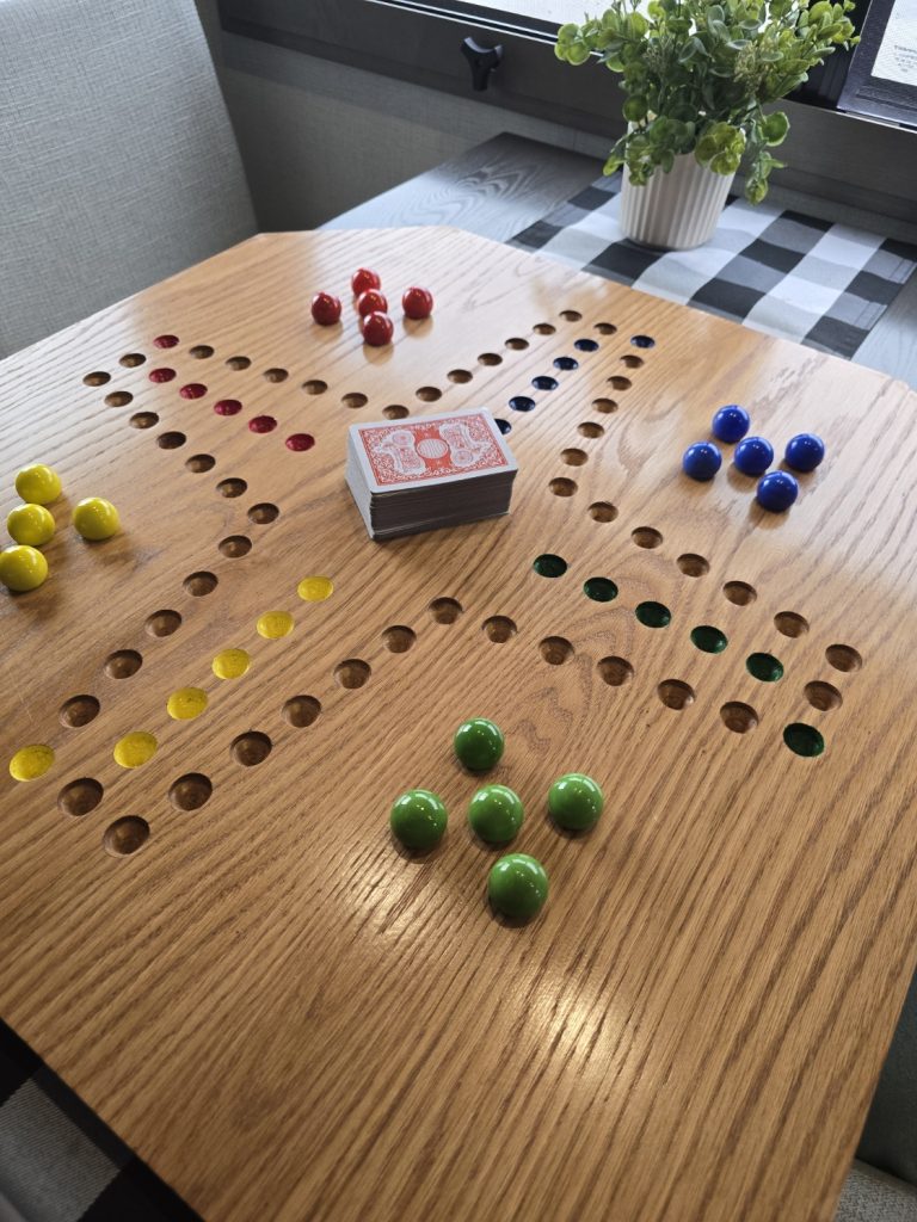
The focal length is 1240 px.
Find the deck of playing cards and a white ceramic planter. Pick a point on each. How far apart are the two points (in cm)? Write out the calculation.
Deck of playing cards: at (428, 471), depth ≈ 70.9 cm
White ceramic planter: at (675, 205), depth ≈ 104.4 cm
Offset across the image ≈ 32.9 cm
Depth offset = 104.4 - 70.9 = 33.5 cm
Total distance = √(offset across the image² + depth offset²) = √(32.9² + 33.5²) = 47.0 cm
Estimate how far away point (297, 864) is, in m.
0.57
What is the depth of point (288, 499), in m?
0.73
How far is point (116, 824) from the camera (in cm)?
58.3
